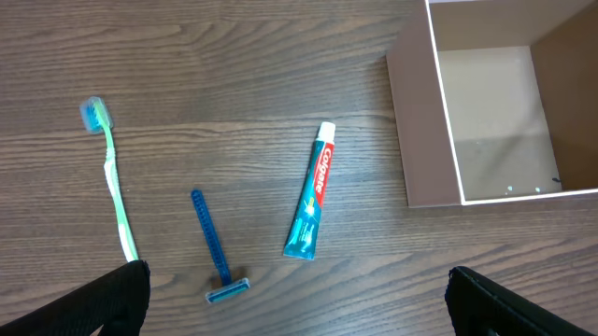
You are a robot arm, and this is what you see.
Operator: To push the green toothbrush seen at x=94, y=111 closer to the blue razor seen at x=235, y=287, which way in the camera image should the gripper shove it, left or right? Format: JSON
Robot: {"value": "right"}
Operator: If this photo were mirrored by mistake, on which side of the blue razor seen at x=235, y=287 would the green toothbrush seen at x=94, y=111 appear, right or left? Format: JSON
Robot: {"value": "right"}
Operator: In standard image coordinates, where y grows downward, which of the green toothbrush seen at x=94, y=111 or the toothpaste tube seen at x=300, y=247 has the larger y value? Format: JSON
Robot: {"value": "the toothpaste tube"}
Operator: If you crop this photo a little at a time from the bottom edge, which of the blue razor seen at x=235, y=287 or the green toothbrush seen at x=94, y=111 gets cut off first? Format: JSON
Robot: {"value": "the blue razor"}
